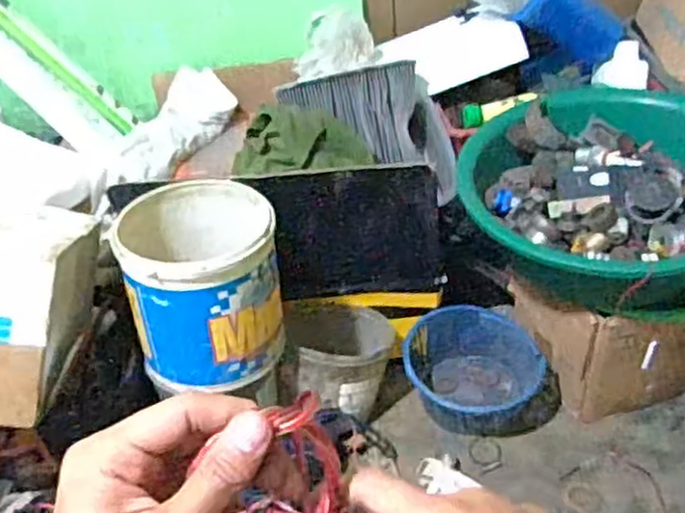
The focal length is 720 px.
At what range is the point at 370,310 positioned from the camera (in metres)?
1.009

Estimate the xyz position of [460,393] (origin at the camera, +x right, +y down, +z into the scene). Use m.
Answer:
(0.169, 0.197, 1.033)

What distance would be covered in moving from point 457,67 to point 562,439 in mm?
537

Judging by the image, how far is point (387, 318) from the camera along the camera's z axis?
1.020 m

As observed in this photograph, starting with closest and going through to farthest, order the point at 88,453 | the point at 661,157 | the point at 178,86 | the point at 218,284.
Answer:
the point at 88,453, the point at 218,284, the point at 661,157, the point at 178,86

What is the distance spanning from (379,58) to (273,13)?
0.190 m

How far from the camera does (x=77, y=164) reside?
3.421ft

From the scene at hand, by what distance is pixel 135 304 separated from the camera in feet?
2.664

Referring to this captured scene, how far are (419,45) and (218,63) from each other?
33.4 cm

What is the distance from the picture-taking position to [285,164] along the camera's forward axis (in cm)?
97.1

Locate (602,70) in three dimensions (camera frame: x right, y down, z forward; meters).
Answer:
(0.394, -0.281, 1.092)

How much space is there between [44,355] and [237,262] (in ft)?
0.726

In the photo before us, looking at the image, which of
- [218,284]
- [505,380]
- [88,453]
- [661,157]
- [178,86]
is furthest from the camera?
[178,86]

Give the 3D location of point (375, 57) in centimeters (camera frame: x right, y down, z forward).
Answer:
(5.1, -30.4, 110.0)

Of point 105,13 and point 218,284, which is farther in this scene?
point 105,13

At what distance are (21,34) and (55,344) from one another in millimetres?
505

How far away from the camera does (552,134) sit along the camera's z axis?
952mm

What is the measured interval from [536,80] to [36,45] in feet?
2.462

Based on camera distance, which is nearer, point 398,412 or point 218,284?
point 218,284

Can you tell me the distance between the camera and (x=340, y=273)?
3.263 feet

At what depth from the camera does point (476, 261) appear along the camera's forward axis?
107.1 centimetres

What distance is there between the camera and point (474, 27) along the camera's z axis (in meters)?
1.074
